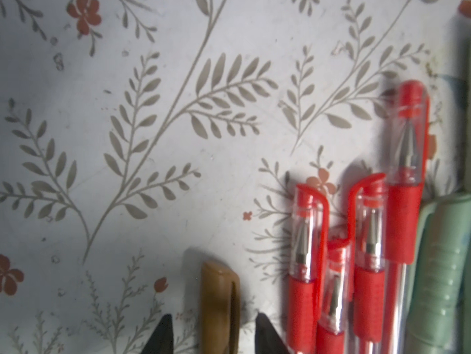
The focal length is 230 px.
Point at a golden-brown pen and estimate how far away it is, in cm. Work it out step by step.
Position in the image: (218, 346)
Edge pixels: (200, 329), (239, 330)
Size in the image = √((239 − 200)² + (330 − 329)²) = 39 px
True size ≈ 1.7 cm
Depth = focal length × true size / size in the image = 230 × 1.7 / 39 = 10.0 cm
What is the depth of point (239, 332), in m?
0.100
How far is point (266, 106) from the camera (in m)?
0.091
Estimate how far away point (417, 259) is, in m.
0.095
